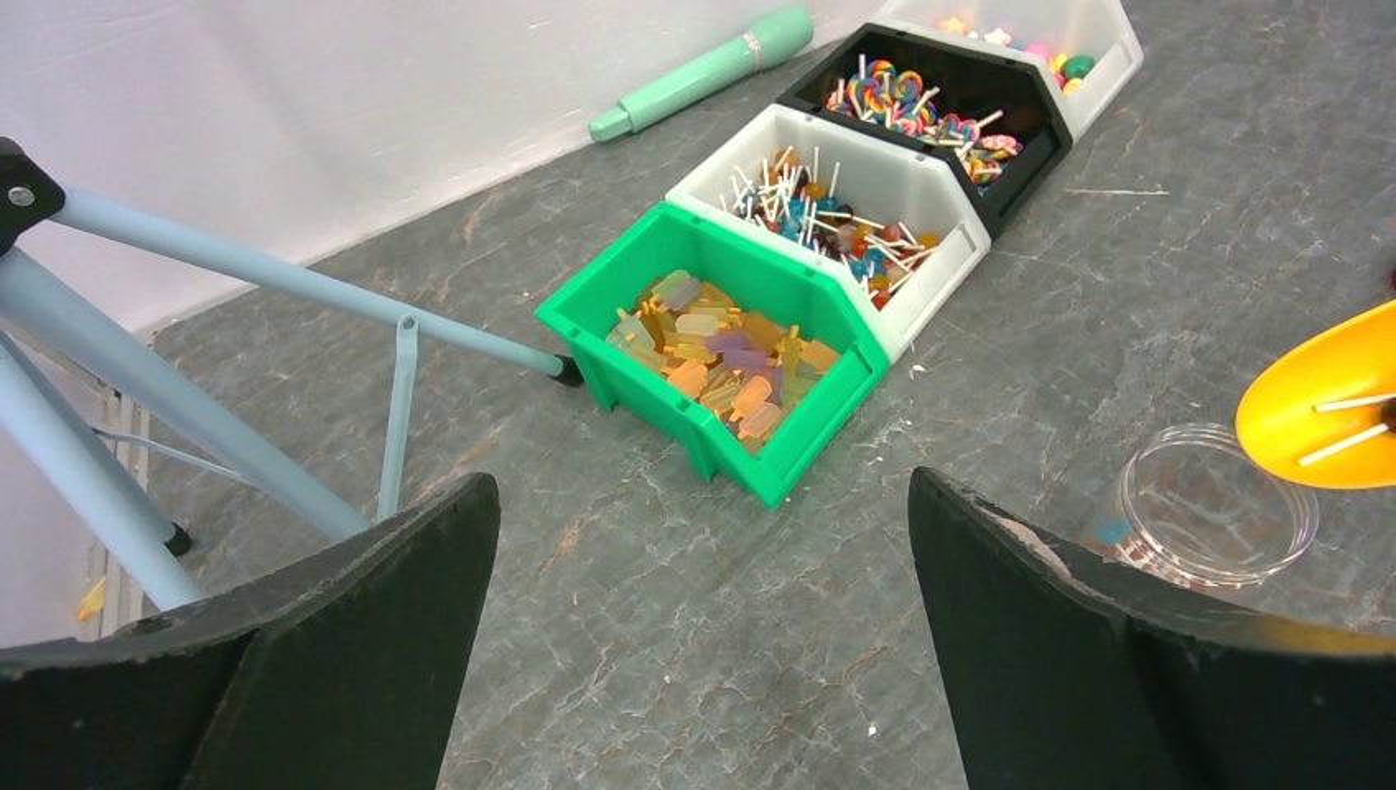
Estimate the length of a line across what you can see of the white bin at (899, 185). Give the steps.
Physical size: about 18.5 cm
Edge pixels: (738, 133), (956, 287)
Size in the image = sqrt((956 - 738)^2 + (287 - 133)^2) = 267 px
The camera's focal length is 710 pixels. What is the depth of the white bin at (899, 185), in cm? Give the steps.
Distance from the camera = focal length * physical size / size in the image = 710 * 18.5 / 267 = 49.2 cm
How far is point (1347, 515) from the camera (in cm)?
36.6
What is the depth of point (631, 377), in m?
0.394
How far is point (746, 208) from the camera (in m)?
0.506
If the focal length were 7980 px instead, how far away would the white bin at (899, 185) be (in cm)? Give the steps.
Distance from the camera = focal length * physical size / size in the image = 7980 * 18.5 / 267 = 552.9 cm
